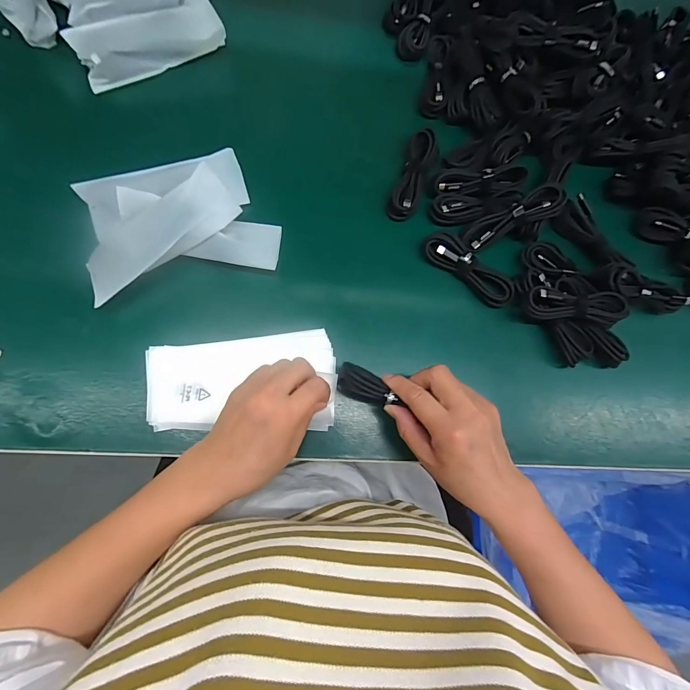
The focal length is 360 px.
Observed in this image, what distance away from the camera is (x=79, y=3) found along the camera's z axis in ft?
1.215

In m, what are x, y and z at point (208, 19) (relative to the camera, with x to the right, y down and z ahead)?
(-0.147, -0.350, 0.388)

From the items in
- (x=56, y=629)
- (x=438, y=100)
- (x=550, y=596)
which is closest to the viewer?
(x=56, y=629)

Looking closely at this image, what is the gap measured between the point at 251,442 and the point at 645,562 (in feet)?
4.771

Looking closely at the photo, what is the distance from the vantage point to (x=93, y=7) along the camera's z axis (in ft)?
1.238

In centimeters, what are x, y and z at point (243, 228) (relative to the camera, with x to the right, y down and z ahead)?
(-10.2, -11.6, 36.1)

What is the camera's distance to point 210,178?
332 mm

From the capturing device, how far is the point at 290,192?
1.480ft

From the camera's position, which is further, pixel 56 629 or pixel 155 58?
pixel 155 58

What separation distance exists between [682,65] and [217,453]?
28.00 inches

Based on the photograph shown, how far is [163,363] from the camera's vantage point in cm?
34.0

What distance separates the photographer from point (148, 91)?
1.495 ft

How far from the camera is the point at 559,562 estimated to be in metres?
0.295

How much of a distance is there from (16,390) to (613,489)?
1.502 meters

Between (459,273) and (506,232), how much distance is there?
2.78 inches

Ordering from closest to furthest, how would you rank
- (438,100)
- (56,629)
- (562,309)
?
1. (56,629)
2. (562,309)
3. (438,100)

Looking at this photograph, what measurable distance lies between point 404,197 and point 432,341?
0.514 feet

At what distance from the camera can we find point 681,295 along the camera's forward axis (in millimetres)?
395

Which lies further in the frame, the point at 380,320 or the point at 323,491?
the point at 380,320

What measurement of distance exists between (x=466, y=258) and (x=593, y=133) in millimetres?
243

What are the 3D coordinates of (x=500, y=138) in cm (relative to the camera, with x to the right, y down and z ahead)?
(17.6, -23.5, 40.9)

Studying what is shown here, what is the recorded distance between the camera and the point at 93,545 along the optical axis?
0.274 metres
